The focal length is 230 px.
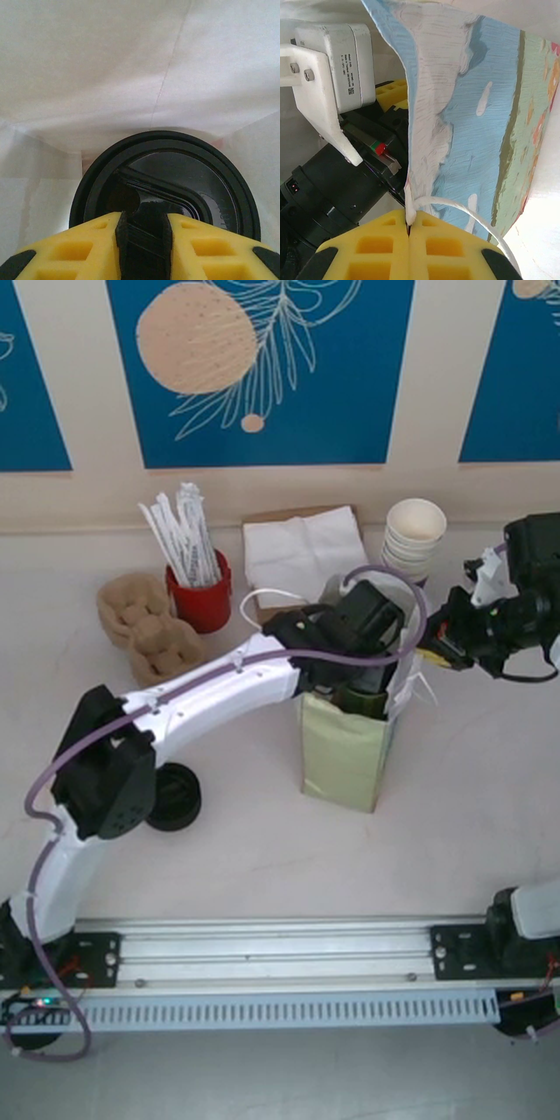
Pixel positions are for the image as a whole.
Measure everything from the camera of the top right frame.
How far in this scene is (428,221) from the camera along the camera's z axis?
81 millimetres

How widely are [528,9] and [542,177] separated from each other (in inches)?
7.83

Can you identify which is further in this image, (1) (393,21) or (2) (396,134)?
(2) (396,134)

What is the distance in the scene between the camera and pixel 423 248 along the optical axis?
0.064 meters

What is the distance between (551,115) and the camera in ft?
0.898

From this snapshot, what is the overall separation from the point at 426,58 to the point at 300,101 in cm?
9.1

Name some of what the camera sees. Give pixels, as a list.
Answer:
- white string handle (471, 213)

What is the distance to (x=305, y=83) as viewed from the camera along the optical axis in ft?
0.401

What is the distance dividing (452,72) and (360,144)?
75 millimetres

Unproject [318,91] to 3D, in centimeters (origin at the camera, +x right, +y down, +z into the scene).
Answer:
(-5.2, -2.5, 11.5)

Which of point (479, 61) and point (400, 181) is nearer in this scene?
point (479, 61)

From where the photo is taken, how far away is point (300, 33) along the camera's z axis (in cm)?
11.2

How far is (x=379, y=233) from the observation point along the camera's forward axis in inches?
2.80

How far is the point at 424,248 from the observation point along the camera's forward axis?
6.4 cm

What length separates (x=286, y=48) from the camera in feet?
0.382

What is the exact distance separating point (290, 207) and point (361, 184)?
0.046m

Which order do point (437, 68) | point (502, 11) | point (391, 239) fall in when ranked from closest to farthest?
point (391, 239)
point (437, 68)
point (502, 11)

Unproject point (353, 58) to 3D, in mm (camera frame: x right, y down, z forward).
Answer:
(-35, -42, 116)
